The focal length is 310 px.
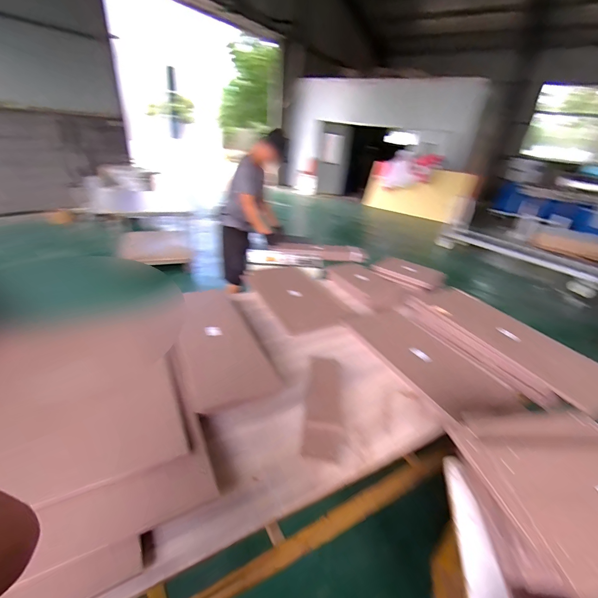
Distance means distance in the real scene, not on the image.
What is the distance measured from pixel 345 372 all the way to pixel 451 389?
56.8cm

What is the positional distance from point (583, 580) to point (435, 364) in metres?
1.010

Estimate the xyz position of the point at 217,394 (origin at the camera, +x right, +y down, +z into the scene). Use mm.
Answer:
(-272, 317, 1038)

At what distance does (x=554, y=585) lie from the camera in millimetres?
644

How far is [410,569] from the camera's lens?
4.035ft

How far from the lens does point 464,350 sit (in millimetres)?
1495

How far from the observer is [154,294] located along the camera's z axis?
7.809ft

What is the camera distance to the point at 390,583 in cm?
121.7

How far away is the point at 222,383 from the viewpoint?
1.073 metres

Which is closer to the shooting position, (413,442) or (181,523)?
(181,523)

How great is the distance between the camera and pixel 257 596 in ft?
4.074

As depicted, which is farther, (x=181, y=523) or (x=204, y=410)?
(x=204, y=410)

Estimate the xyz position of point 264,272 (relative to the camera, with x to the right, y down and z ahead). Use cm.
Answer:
(-21.8, -16.5, 197.1)

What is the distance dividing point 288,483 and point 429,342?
1028 millimetres

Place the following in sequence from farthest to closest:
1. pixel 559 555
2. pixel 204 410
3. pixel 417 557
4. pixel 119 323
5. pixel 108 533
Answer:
pixel 119 323 → pixel 417 557 → pixel 204 410 → pixel 108 533 → pixel 559 555

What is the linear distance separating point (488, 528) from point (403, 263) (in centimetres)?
146.8

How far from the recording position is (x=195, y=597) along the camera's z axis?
2.937 ft

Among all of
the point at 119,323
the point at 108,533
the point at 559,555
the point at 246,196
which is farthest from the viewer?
the point at 246,196

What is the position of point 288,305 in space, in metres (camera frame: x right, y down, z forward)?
(-0.062, 0.036, 1.792)

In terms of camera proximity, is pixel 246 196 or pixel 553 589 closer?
pixel 553 589

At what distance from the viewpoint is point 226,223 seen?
7.494ft

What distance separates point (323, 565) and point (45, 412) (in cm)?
145.4

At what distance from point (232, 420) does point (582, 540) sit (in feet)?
2.819
